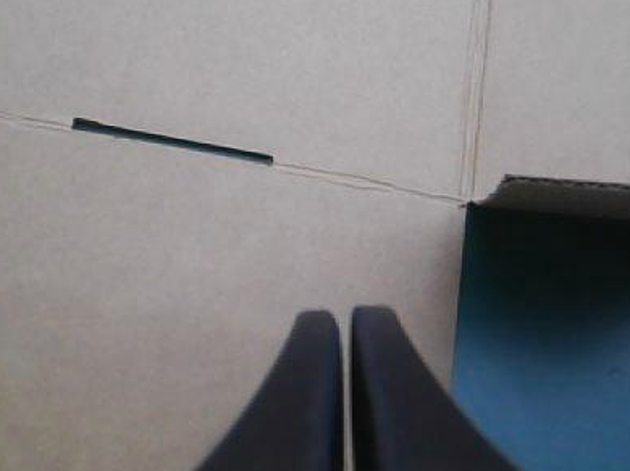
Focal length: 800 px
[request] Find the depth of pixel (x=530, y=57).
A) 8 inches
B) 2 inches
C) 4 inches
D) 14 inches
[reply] D) 14 inches
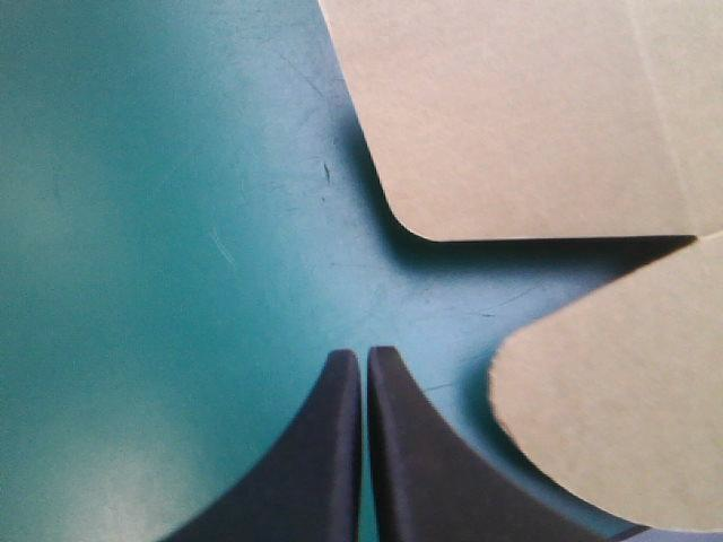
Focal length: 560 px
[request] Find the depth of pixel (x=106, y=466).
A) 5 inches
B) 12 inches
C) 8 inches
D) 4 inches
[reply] C) 8 inches
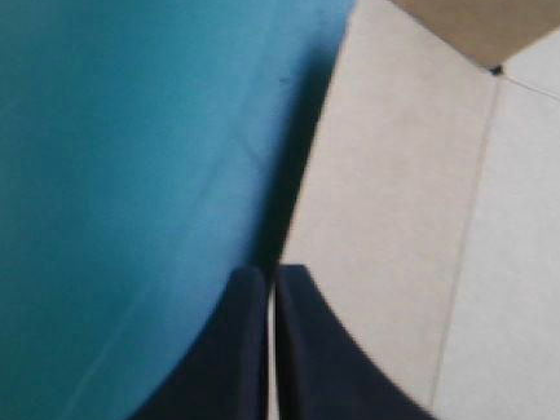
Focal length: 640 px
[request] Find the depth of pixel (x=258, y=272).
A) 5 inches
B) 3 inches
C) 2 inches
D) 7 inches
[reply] A) 5 inches
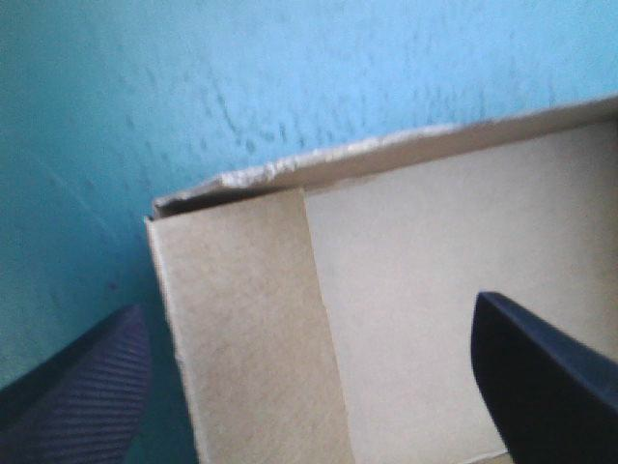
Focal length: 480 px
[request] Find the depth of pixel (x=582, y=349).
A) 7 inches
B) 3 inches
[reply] B) 3 inches
